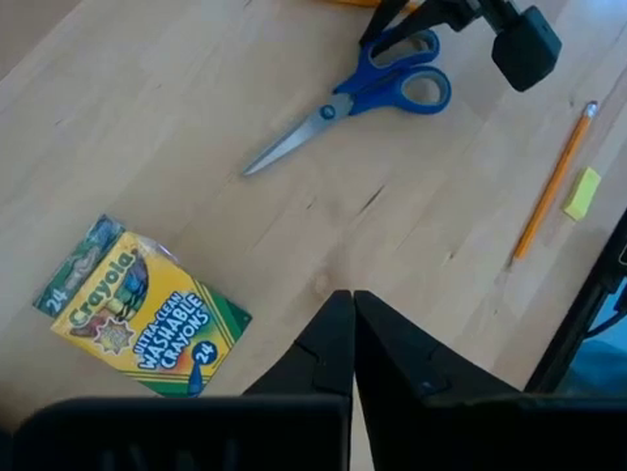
Q: Between the yellow-green crayon box at (136,312) and the image centre, which has the larger pixel x-coordinate, the object or the centre?
A: the centre
Q: To get the yellow-green crayon box at (136,312) centred in the shot as soon as possible, should the camera turn left or right?
A: left
